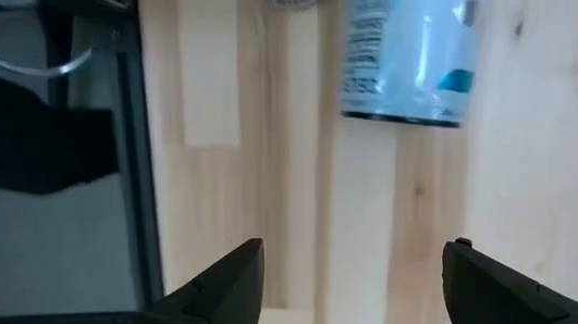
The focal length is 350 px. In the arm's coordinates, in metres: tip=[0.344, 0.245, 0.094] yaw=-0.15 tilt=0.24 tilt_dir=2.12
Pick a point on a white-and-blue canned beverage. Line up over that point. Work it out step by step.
White-and-blue canned beverage: at (412, 42)
Going straight down, the gripper lands at: (368, 200)
Gap right in the image ≈ 0.017 m
Gap up in the image ≈ 0.071 m
Image right, in the arm's axes = (cos(yaw), sin(yaw)) = (cos(-0.15), sin(-0.15)) = (0.989, -0.149)
Image up, in the arm's axes = (-sin(yaw), cos(yaw)) = (0.149, 0.989)
Move = gap right × image right + gap up × image up = 0.017 × (0.989, -0.149) + 0.071 × (0.149, 0.989) = (0.027, 0.068) m
New position = tip + move = (0.344, 0.245) + (0.027, 0.068) = (0.371, 0.313) m
Distance to move = √(0.027² + 0.068²) = 0.073 m
Lined up to begin with (within 0.02 m)? 0.073 ≥ 0.02, so no
